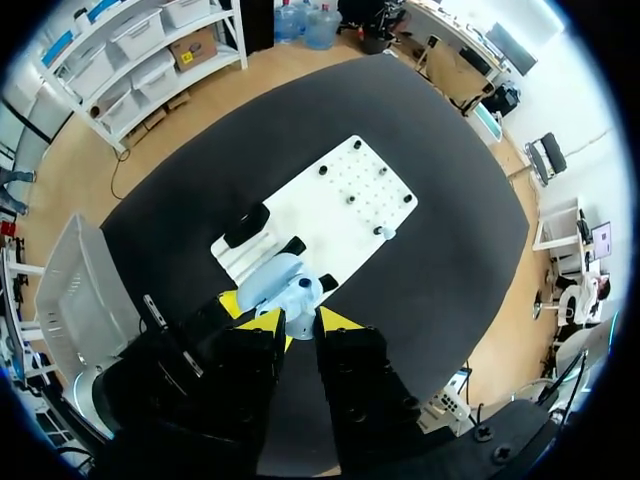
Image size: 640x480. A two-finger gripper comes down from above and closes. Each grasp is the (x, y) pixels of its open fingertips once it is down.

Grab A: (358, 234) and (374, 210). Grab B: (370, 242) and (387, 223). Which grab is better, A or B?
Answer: B

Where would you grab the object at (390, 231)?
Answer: [[373, 243], [386, 225]]

